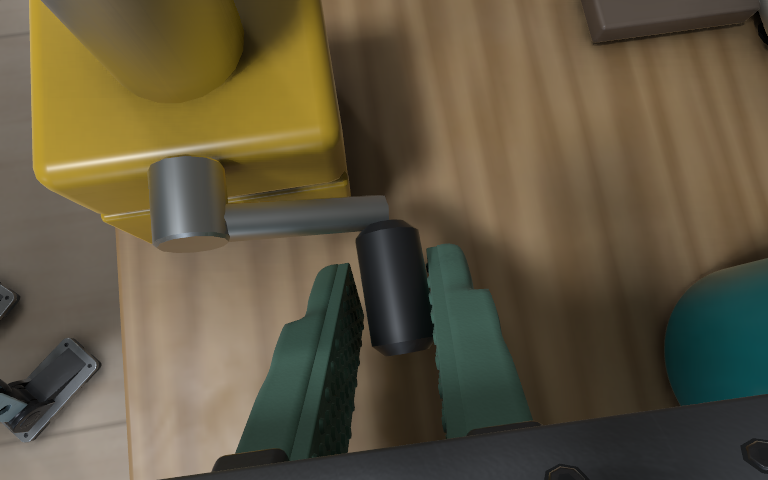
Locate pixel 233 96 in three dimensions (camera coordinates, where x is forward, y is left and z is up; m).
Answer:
(0.128, 0.039, 0.037)

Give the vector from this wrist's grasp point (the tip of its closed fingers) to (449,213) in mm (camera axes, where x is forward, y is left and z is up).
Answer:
(59, -25, 24)

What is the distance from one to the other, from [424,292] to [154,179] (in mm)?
71

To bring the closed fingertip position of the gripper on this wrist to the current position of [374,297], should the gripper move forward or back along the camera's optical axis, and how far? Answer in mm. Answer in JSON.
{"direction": "back", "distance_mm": 25}

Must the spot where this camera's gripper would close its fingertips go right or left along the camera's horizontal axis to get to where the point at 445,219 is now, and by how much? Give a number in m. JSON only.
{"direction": "right", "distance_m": 0.023}

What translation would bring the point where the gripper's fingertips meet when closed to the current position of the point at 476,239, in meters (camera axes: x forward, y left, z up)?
(0.057, -0.036, 0.013)

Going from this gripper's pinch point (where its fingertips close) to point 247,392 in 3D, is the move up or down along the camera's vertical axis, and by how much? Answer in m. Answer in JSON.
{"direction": "down", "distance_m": 0.047}

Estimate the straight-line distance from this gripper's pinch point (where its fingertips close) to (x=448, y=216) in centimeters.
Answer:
6.8

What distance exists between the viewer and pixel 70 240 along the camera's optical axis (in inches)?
42.04

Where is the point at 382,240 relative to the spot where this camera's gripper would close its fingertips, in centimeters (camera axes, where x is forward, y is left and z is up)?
(-2.4, 0.4, 1.3)

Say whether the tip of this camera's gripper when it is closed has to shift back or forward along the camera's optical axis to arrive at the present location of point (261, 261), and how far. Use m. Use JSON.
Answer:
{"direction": "forward", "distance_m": 0.053}

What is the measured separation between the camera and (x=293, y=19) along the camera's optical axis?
13.3 centimetres

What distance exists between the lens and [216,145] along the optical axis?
126 mm

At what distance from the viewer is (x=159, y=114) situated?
0.127 meters

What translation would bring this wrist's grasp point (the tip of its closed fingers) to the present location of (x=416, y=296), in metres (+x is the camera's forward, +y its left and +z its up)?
(-0.026, -0.005, -0.001)

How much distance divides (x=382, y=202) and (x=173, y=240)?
5.3 centimetres

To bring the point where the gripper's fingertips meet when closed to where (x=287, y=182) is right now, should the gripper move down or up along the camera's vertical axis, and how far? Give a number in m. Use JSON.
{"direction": "up", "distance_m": 0.030}

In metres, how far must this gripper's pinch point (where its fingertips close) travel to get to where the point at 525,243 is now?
0.082

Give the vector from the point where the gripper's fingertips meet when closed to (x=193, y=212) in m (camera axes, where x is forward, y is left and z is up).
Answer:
(-0.039, 0.047, 0.019)
